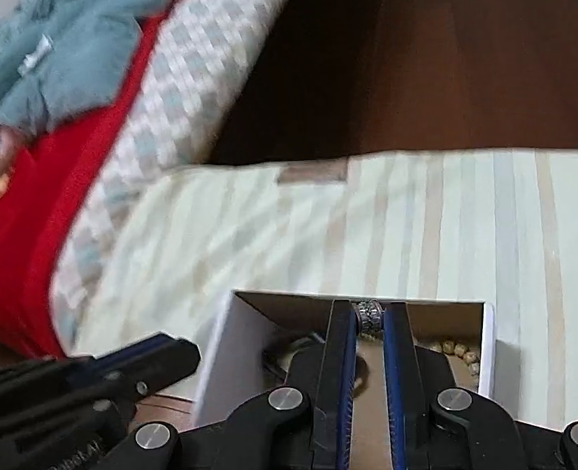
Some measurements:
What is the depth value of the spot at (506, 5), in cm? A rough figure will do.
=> ~110cm
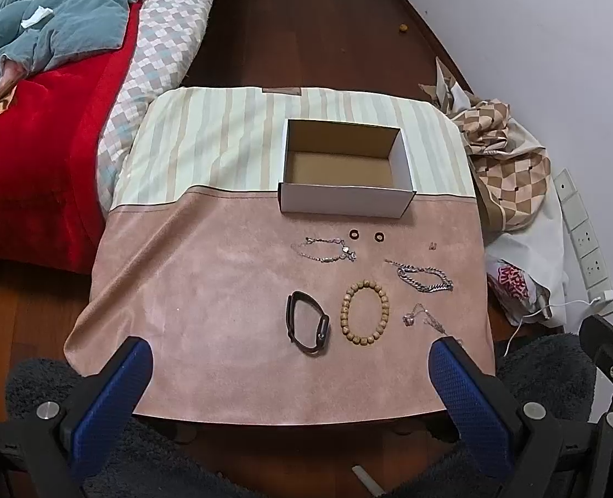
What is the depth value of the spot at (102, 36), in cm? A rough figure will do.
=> ~55cm
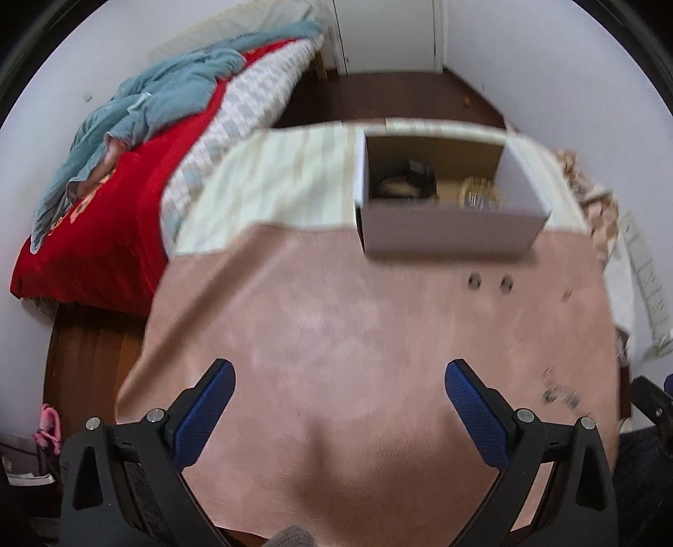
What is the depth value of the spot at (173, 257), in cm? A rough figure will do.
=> ~29cm
